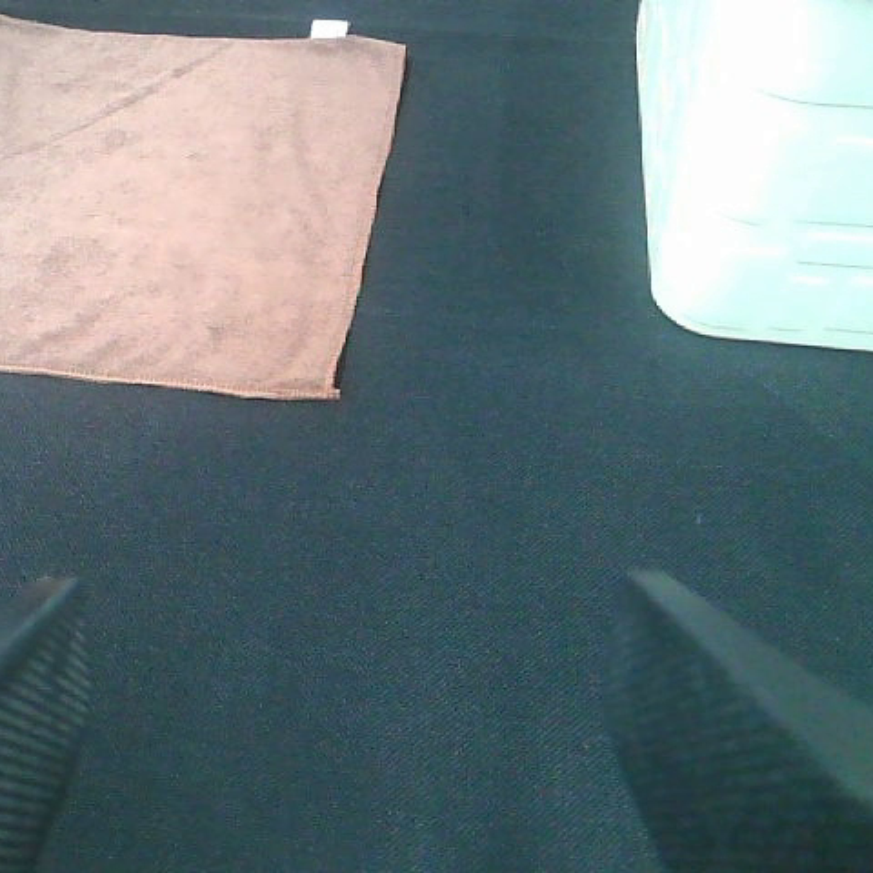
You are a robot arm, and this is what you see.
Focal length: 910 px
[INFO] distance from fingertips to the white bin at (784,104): 0.33 meters
